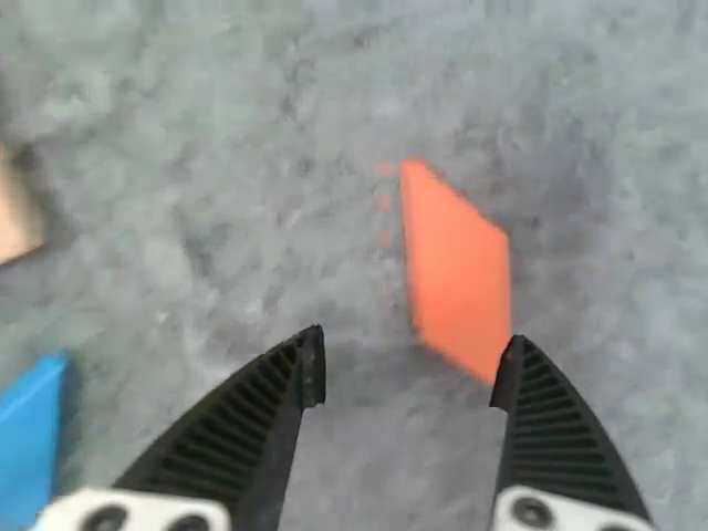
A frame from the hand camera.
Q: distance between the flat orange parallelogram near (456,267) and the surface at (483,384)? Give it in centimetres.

Somewhere around 4.4 cm.

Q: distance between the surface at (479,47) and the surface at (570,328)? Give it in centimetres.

Somewhere around 9.3 cm.

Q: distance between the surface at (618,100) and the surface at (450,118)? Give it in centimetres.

Somewhere around 5.4 cm.

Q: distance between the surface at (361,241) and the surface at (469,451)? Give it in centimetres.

Somewhere around 8.3 cm.

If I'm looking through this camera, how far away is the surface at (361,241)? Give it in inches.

Somewhere near 5.4 in.

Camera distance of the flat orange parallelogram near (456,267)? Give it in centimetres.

The camera is 14.2 cm from the flat orange parallelogram near (456,267).

